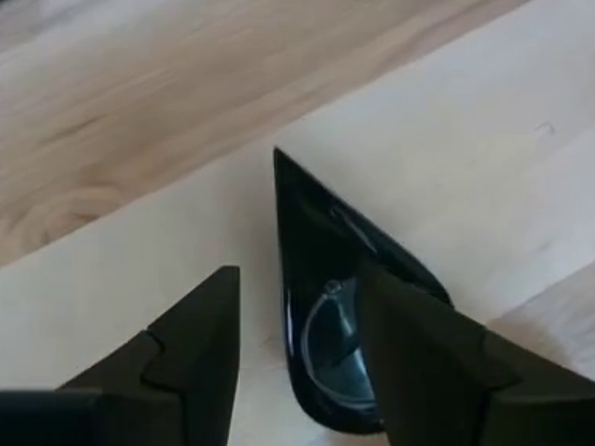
Q: How far above or below the gripper's pointing line does the small teardrop plate near (x=335, y=328) sit in the in-hand camera?
A: 2.7cm down
Q: How far does the hand have to reach forward to get level with the small teardrop plate near (x=335, y=328)?
A: 2.7cm
Q: Need to know: does aligning with the small teardrop plate near (x=335, y=328) require a leftward move of the jaws? Answer yes or no.
A: no
